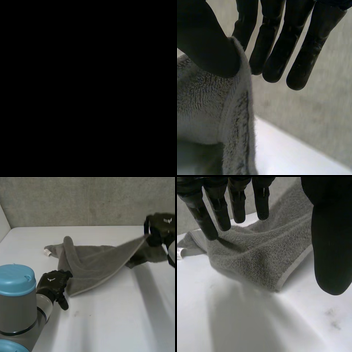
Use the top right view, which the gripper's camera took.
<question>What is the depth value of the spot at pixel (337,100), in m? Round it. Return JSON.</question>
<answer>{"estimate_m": 0.58}</answer>
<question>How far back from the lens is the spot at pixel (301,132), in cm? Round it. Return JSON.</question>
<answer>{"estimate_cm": 63}</answer>
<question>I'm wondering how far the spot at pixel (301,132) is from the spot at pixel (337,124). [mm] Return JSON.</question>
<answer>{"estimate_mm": 136}</answer>
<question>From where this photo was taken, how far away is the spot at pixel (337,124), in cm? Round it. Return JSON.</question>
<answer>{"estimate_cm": 59}</answer>
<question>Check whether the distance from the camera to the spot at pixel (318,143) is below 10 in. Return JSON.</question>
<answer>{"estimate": false}</answer>
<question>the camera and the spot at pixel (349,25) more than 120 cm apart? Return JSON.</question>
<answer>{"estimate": false}</answer>
